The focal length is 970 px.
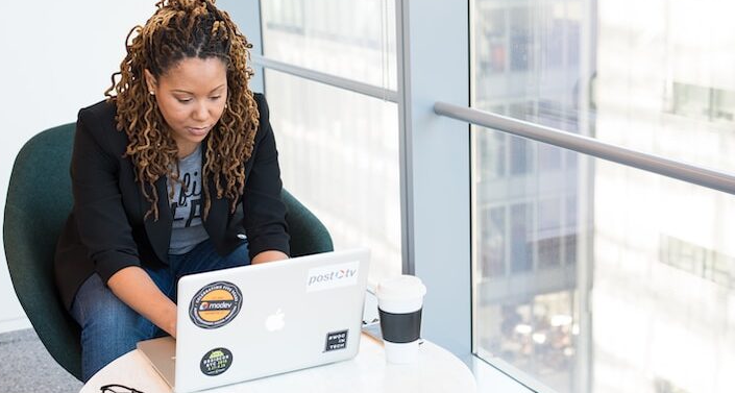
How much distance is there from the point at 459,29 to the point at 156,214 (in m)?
0.85

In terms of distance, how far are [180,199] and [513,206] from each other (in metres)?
0.88

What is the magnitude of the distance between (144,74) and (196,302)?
613 millimetres

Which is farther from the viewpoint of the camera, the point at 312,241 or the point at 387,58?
the point at 387,58

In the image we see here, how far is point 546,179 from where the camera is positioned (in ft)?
7.66

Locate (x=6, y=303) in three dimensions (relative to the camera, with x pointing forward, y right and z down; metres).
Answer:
(3.26, -1.21, 0.36)

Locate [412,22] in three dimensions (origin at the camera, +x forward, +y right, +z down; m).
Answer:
(2.24, 0.10, -0.40)

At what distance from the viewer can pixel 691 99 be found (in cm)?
187

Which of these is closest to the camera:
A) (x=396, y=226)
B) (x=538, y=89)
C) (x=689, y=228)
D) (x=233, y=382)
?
(x=233, y=382)

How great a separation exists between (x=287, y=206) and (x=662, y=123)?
88 centimetres

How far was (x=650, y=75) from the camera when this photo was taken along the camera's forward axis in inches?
77.3

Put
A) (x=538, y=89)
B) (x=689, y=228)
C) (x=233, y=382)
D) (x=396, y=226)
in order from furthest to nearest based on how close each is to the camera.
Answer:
(x=396, y=226) → (x=538, y=89) → (x=689, y=228) → (x=233, y=382)

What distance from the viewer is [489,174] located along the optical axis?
248 cm

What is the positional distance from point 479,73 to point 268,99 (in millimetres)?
1548

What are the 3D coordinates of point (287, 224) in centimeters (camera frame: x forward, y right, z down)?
(213, -18, 6)

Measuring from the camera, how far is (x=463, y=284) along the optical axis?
250 centimetres

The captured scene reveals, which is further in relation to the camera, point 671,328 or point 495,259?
point 495,259

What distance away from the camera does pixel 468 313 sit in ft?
8.32

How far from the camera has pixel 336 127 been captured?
11.2 ft

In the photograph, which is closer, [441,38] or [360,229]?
[441,38]

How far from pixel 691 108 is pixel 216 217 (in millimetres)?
978

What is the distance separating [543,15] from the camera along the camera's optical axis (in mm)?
2228

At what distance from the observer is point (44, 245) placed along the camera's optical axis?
2187mm
